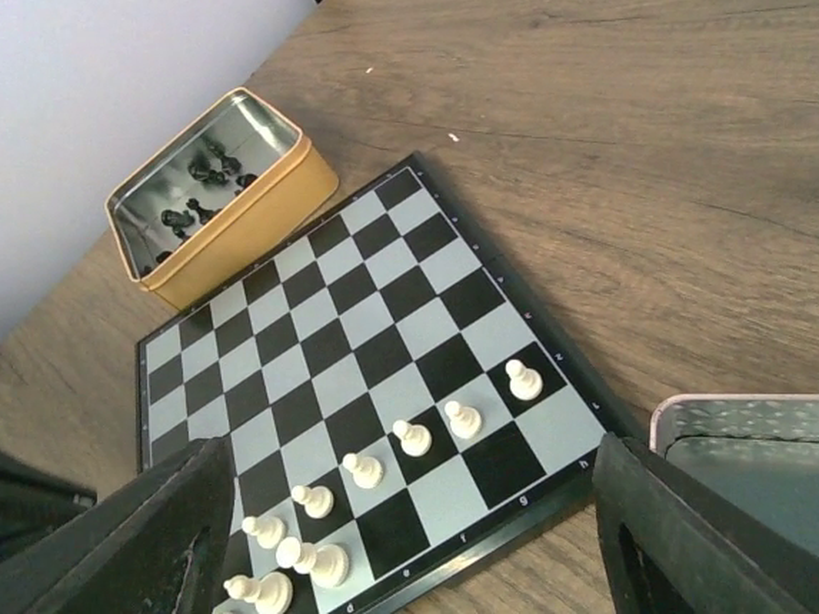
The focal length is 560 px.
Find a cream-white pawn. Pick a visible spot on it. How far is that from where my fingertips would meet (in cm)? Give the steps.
Where the fingertips would meet: at (412, 472), depth ≈ 9.5 cm
Cream-white pawn: at (270, 591), depth ≈ 26.6 cm
Ahead = object depth - fingertip depth = 26.6 - 9.5 = 17.1 cm
Right of the fingertips ≈ -6.5 cm
Down from the fingertips ≈ 12.0 cm
Distance = √(ahead² + right² + down²) = √(17.1² + (-6.5)² + 12.0²) = 21.9 cm
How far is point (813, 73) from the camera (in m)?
0.333
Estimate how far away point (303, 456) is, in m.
0.316
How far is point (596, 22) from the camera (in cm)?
46.0
